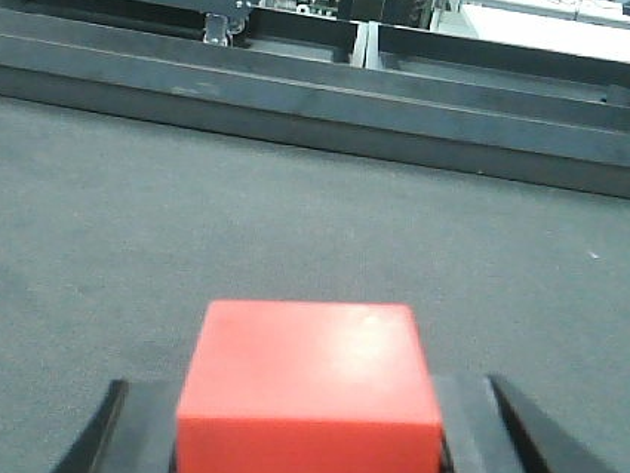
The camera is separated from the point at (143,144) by 84.9 centimeters.
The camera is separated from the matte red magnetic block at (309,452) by 9.2 centimeters.
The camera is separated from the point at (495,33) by 203.2 centimeters.
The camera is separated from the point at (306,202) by 77.7 centimeters.
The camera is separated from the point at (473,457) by 9.2 centimeters.
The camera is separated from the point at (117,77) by 89.1 centimeters.
